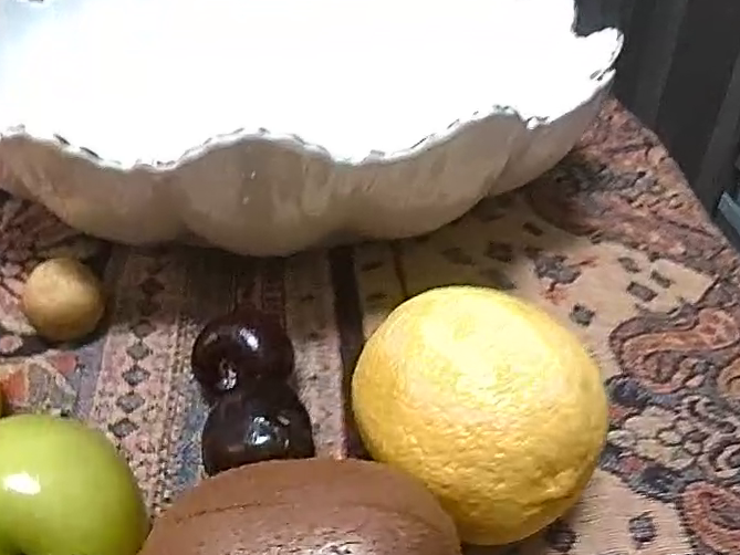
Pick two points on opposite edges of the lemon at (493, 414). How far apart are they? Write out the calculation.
Physical size ≈ 5.7 cm
Edges: (388, 316), (579, 494)
Size in pixels = sqrt((579 - 388)^2 + (494 - 316)^2) = 261 px
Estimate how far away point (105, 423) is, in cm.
17.8
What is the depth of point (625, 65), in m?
0.569
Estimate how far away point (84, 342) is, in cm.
19.9
